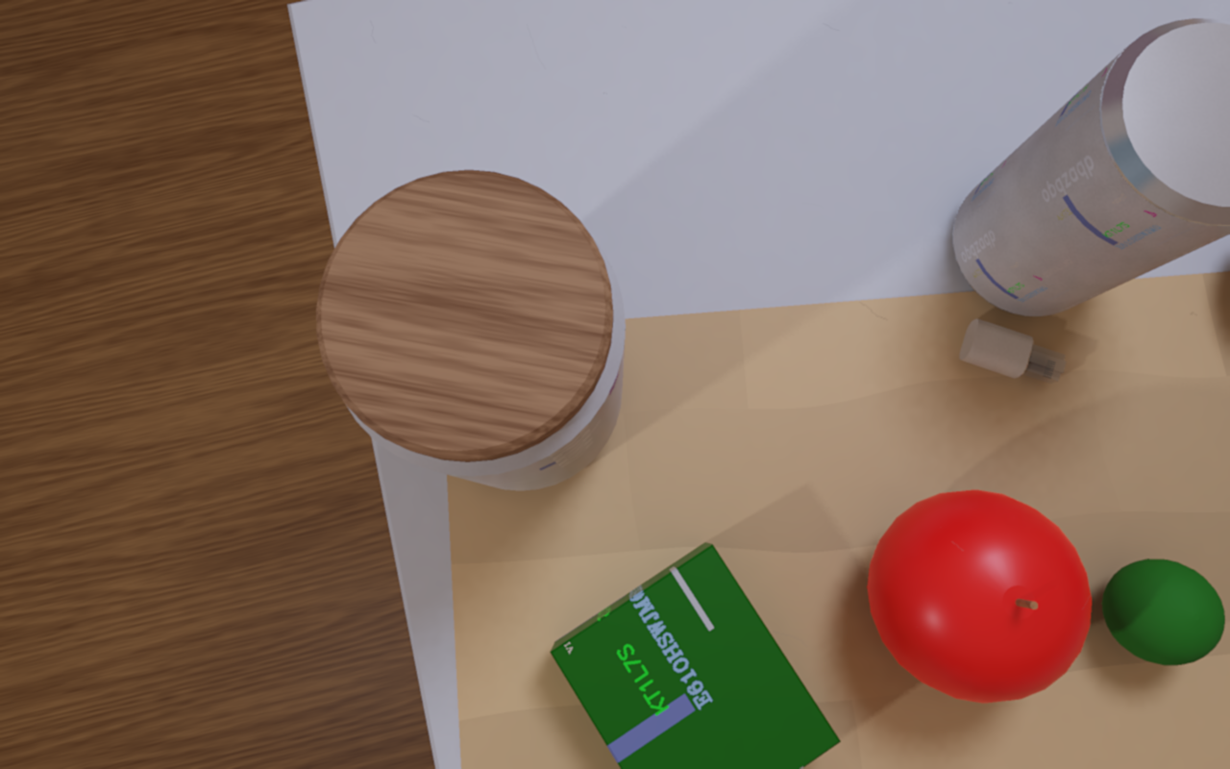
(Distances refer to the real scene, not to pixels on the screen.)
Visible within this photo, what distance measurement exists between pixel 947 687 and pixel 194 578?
1052 millimetres

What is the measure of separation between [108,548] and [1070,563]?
1.165 metres

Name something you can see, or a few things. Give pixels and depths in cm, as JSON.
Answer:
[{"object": "box", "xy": [692, 677], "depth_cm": 31.4}, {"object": "jar", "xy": [476, 330], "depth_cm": 21.7}]

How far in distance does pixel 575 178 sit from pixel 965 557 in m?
0.221

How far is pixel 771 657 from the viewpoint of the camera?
315mm

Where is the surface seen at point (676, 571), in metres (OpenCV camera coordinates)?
(0.023, 0.070, 0.320)

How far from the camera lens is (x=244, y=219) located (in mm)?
1176

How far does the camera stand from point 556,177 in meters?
0.376

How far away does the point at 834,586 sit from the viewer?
1.142 feet

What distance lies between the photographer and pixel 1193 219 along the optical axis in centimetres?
24.9

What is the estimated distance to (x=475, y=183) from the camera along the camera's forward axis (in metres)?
0.223

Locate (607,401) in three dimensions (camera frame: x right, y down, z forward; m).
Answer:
(-0.002, 0.005, 0.246)

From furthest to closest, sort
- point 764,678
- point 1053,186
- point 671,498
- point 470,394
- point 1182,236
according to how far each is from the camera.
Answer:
point 671,498
point 764,678
point 1053,186
point 1182,236
point 470,394

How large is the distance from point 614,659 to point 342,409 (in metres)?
0.899

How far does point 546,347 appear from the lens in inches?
8.52

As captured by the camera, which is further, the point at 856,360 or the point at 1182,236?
the point at 856,360

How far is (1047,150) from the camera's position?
286mm

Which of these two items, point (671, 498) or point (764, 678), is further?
point (671, 498)
